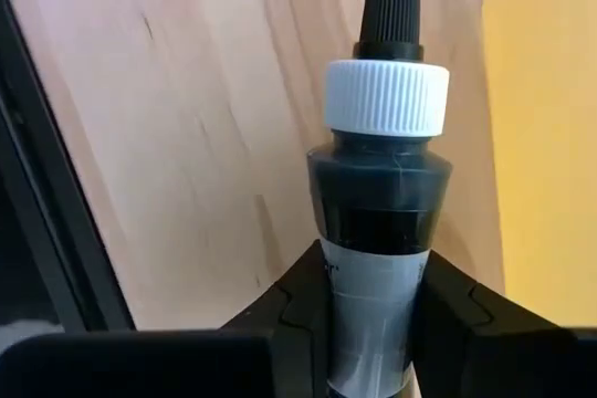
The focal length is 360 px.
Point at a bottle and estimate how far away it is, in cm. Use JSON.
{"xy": [377, 175], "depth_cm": 7.1}
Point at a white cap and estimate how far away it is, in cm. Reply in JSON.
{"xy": [387, 94], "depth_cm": 7.1}
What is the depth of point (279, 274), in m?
0.130
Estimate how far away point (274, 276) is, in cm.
13.0
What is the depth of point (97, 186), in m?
0.122
